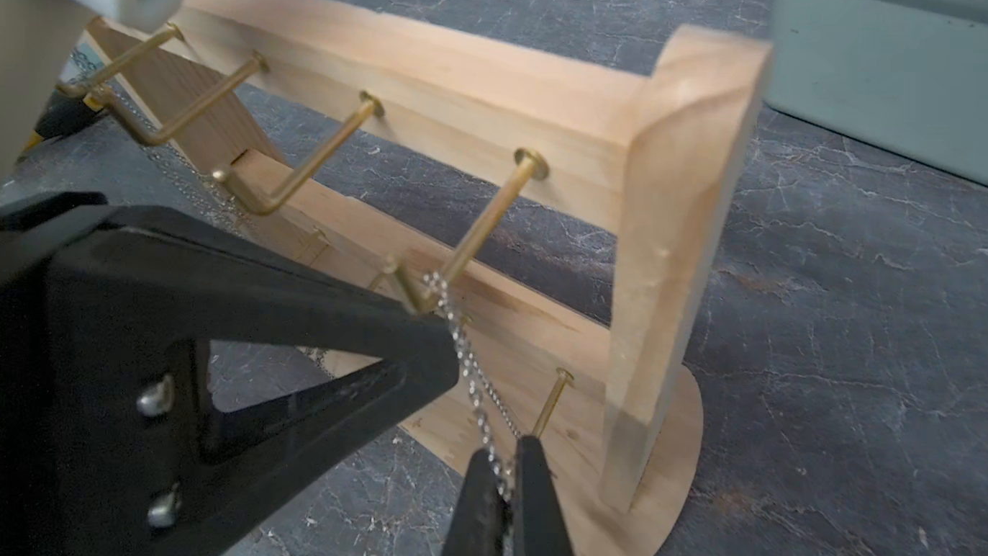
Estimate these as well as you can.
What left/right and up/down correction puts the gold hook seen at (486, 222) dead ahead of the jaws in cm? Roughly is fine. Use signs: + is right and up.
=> [0, 5]
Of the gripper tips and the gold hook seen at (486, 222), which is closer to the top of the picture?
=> the gold hook seen at (486, 222)
